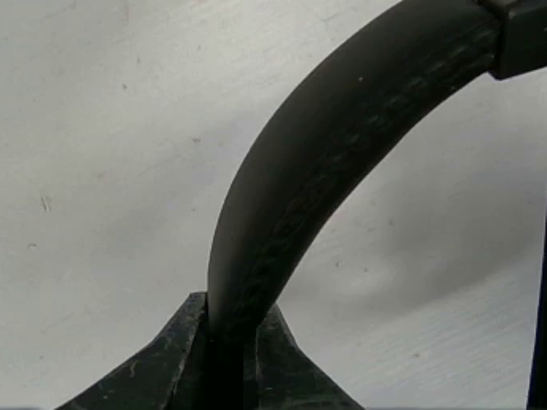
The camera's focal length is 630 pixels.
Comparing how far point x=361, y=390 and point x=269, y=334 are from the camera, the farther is point x=361, y=390.
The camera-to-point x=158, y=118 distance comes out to 0.250 metres.
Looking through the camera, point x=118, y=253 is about 0.261 metres away.
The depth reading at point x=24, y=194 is 0.252 metres.
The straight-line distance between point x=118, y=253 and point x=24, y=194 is 0.045 metres.
